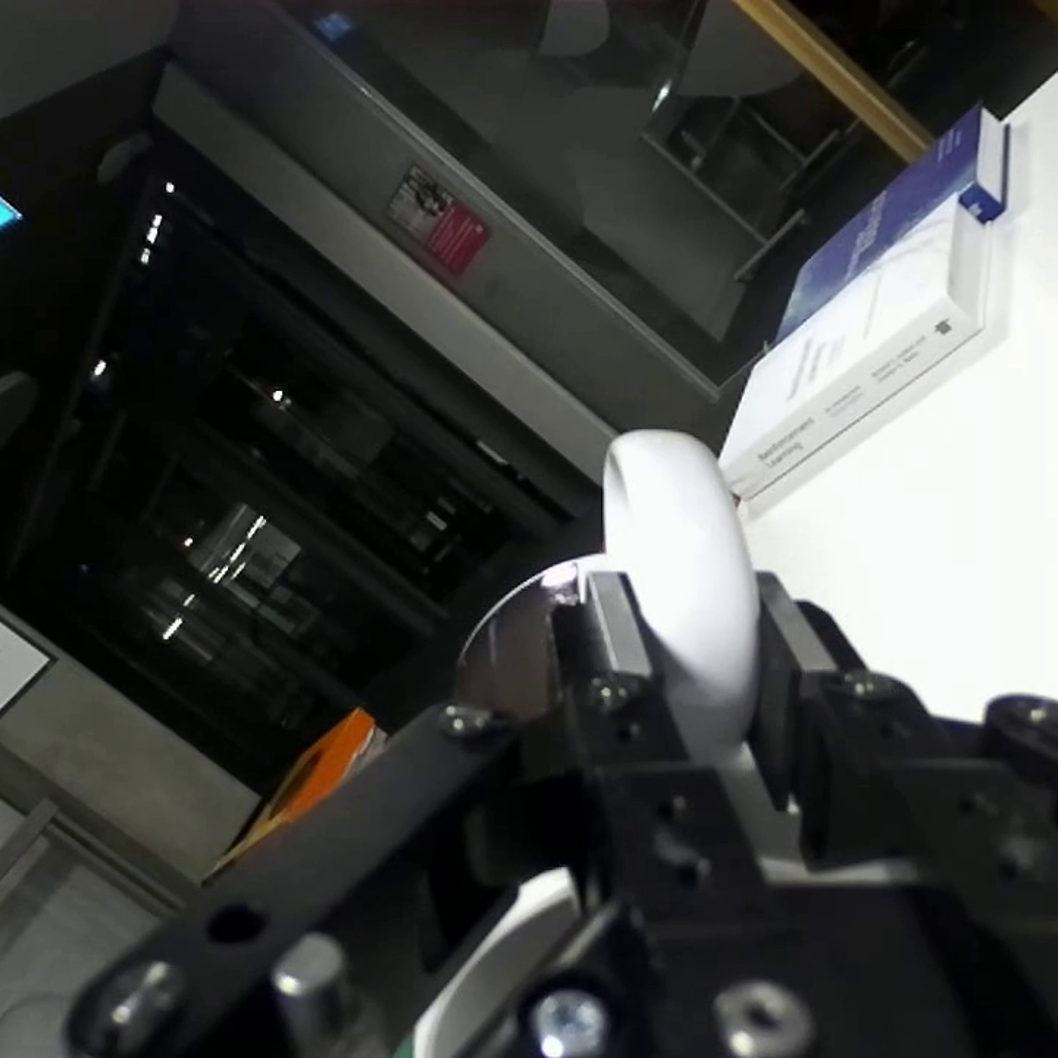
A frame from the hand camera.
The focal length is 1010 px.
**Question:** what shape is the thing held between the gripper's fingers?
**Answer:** long and rounded, like an oval

**Question:** The object at pixel (678,545) width, in centimetres? Roughly is fine. Digits only.
**Answer:** 2

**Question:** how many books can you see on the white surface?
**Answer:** there are two books.

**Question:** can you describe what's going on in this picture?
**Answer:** a black gripper is holding a smooth white object beside a bright white surface with some books on it. behind it is a dim indoor space with glass, small lights and a poster on the wall. the whole view is tilted.

